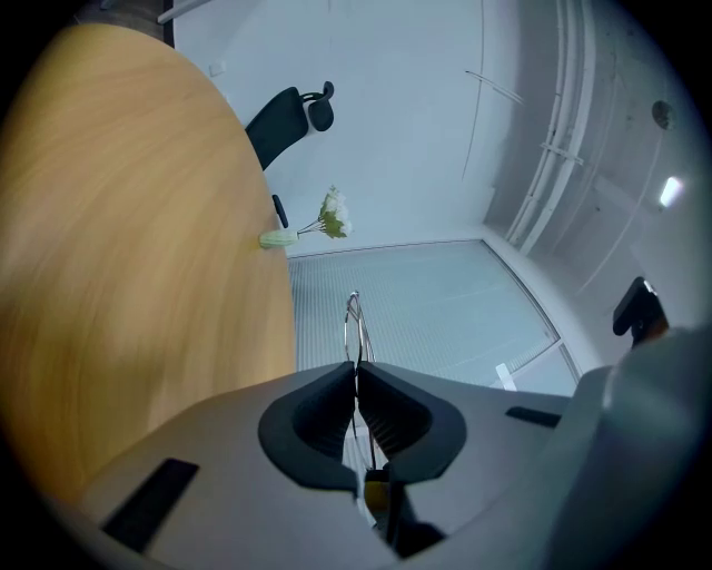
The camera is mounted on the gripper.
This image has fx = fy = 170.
Relative to the camera, point column 481, row 332 sits at a depth of 80.0 cm.
Checking point column 207, row 353 against point column 314, row 190, the farther from the camera turns out to be point column 314, row 190.
The camera depth at point column 228, row 249 is 32.5 cm.
